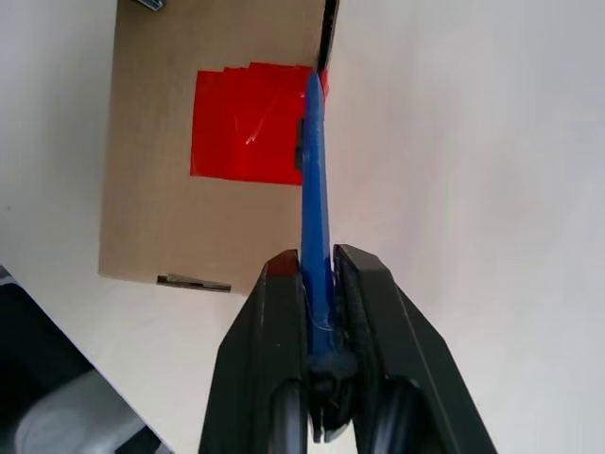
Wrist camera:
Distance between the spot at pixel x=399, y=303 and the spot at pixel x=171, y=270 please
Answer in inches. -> roughly 3.7 inches
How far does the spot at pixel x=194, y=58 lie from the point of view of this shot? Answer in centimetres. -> roughly 13.1 centimetres
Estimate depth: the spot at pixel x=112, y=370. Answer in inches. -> roughly 8.5 inches
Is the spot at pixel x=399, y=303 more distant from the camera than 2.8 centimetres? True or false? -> true
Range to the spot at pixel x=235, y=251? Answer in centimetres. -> roughly 13.7 centimetres
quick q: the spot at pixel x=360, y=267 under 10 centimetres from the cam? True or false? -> true
